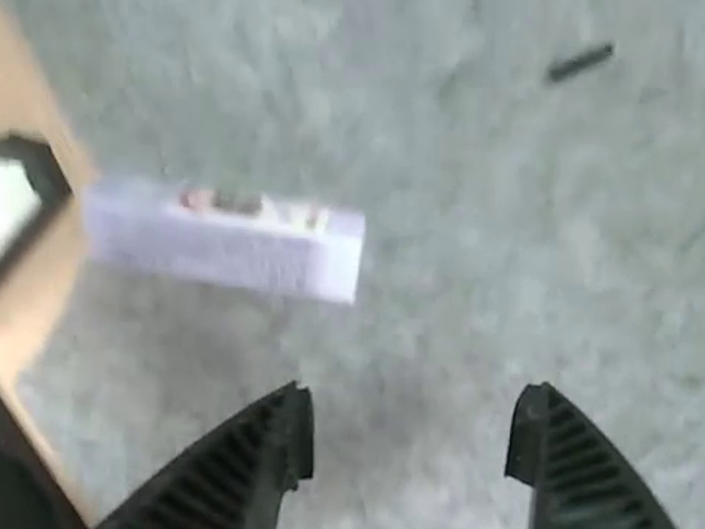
The lavender block length?
A. 1.4 centimetres
B. 6.3 centimetres
C. 2.9 centimetres
B.

At what distance from the camera does the lavender block appear?
A. 61.1 centimetres
B. 121.5 centimetres
C. 30.7 centimetres
D. 15.5 centimetres
D.

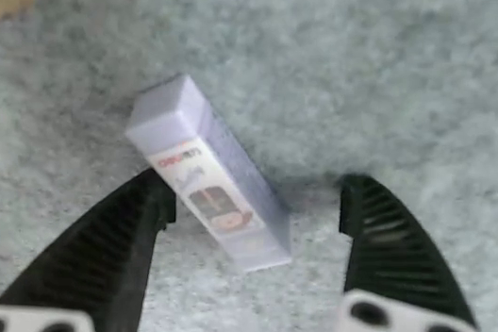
At what distance from the camera does the small lavender box appear?
A. 11.1 centimetres
B. 5.9 centimetres
C. 3.1 centimetres
A.

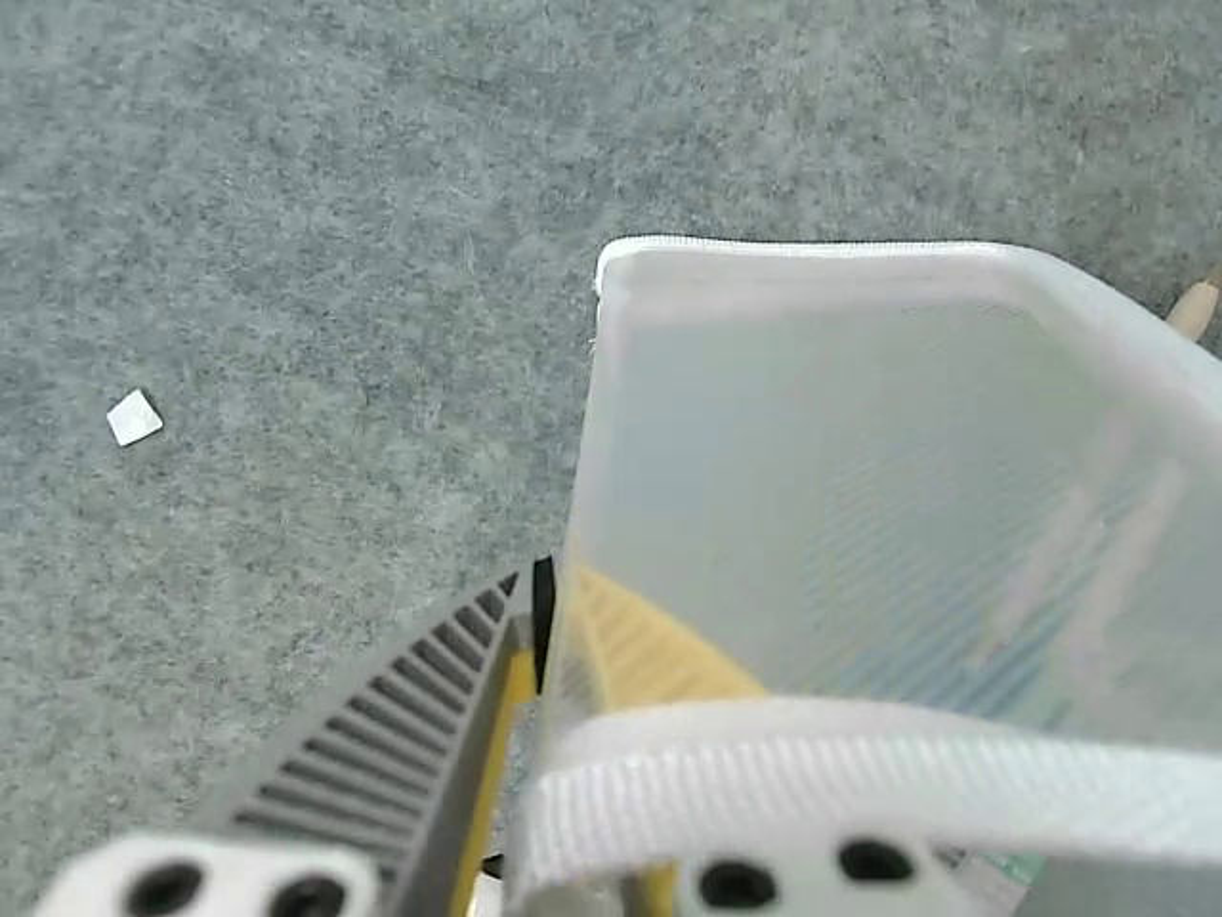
At what distance from the camera does the translucent white pouch appear?
A. 19.4 centimetres
B. 9.7 centimetres
A.

